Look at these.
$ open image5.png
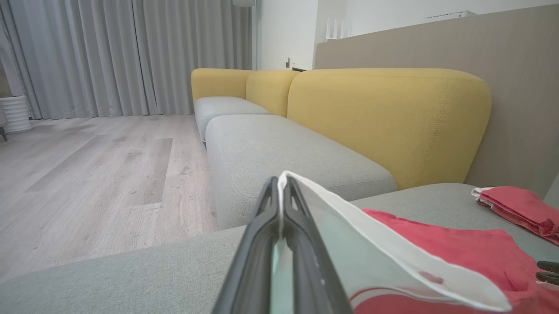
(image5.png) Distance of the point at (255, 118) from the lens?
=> about 1.29 meters
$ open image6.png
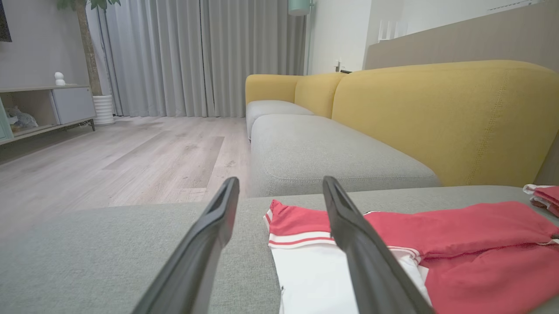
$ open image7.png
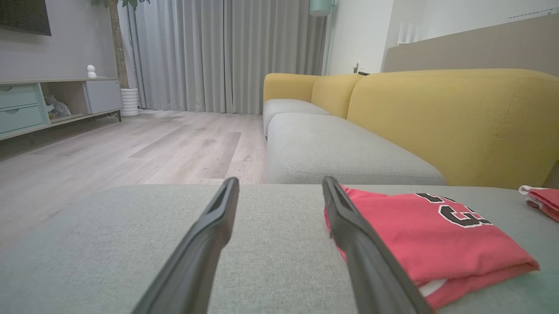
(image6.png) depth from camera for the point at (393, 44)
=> about 1.36 meters
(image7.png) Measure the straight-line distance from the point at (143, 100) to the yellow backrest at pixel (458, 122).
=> about 4.00 meters
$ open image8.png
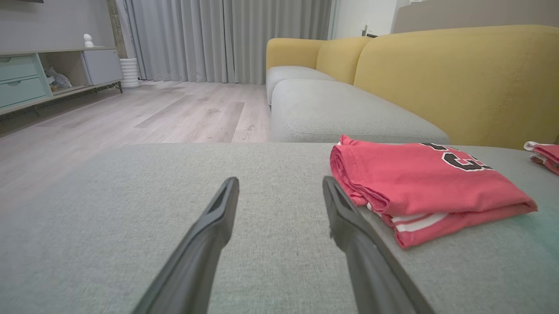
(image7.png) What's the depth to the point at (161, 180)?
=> about 1.21 meters
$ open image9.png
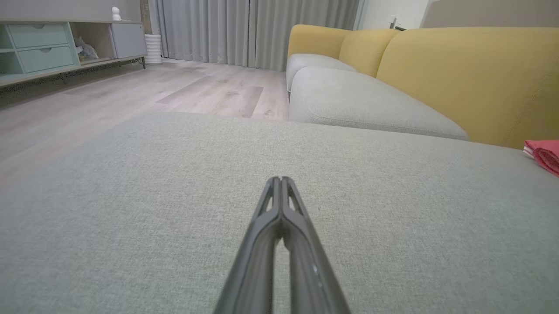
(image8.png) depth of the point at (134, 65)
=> about 2.65 meters
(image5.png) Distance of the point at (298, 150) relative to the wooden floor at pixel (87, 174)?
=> about 1.38 meters
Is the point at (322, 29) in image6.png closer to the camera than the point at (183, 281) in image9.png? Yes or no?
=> no
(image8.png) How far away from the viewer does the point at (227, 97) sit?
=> about 2.45 meters
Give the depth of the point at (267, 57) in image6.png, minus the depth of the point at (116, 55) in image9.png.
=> 1.27 meters
